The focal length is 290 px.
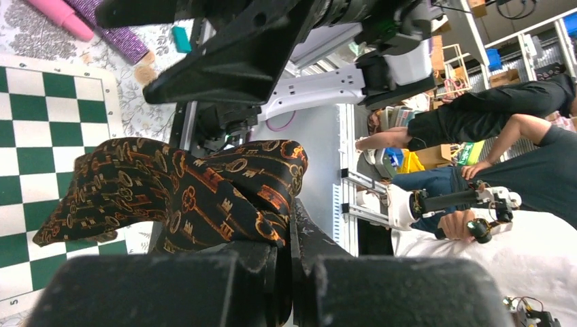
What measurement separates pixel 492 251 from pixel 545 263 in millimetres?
125

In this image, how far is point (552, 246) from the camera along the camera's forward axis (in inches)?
33.15

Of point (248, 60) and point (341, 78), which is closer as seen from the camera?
point (248, 60)

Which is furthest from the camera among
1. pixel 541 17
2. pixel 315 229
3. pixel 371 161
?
pixel 541 17

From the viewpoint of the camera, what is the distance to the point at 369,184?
3.300 ft

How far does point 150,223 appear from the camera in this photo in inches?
19.02

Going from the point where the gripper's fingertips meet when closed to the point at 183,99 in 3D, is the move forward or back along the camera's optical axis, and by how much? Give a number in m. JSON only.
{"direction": "forward", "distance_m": 0.030}

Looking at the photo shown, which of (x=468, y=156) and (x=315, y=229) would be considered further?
(x=468, y=156)

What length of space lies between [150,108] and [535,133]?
4.666 ft

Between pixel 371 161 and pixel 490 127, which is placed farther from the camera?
pixel 371 161

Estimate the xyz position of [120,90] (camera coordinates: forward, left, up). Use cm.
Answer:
(49.0, 28.6, 12.8)

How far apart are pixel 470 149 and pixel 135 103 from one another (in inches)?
115.96

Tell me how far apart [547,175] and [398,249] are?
0.632m

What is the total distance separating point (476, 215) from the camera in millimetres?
791

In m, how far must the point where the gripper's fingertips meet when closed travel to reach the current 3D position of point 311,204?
0.655

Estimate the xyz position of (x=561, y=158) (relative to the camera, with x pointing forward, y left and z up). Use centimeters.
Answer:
(106.4, -99.9, 3.0)

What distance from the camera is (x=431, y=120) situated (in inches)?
76.59

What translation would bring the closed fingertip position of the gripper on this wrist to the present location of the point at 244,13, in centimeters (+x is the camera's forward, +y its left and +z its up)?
(0.5, 2.2, 10.0)

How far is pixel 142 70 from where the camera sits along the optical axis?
52.5cm

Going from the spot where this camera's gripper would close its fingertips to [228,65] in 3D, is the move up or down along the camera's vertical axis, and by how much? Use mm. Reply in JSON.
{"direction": "up", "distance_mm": 81}

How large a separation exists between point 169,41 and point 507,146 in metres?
1.483

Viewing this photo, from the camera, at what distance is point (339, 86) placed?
505 mm

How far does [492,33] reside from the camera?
3507 millimetres

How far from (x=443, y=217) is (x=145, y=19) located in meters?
0.867

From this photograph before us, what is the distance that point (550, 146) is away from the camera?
44.08 inches

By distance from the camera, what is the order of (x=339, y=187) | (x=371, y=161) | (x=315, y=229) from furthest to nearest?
(x=371, y=161) > (x=339, y=187) > (x=315, y=229)

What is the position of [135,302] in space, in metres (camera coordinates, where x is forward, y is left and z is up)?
(0.030, 0.016, -0.014)
